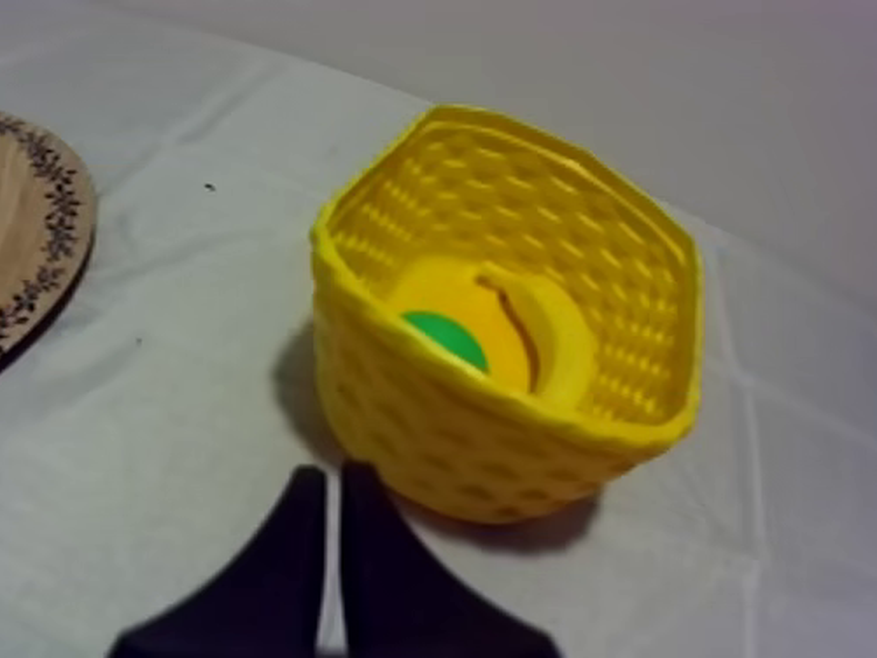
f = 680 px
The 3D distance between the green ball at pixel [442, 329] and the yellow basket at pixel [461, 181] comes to 9.1 centimeters.
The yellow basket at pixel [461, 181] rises 10.1 centimeters from the table.
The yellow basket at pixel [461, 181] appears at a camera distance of 39.8 centimeters.
